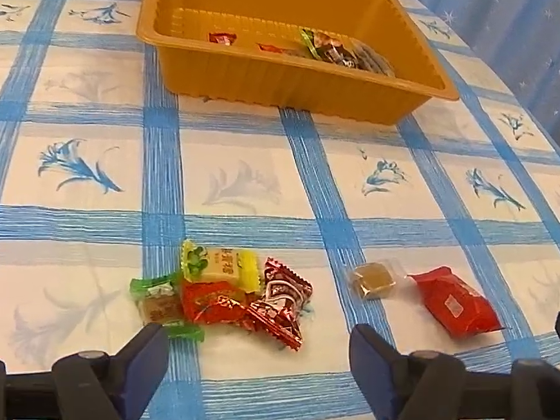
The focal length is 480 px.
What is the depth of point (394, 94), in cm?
39.1
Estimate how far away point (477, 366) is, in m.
0.28
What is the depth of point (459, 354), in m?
0.28
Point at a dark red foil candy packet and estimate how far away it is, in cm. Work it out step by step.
Location: (457, 307)
Opposite edges: (436, 319), (470, 288)
Size in the image = √((470 - 436)² + (319 - 288)²) = 46 px
Real size ≈ 2.9 cm
Depth = focal length · real size / size in the image = 480 · 2.9 / 46 = 30.3 cm
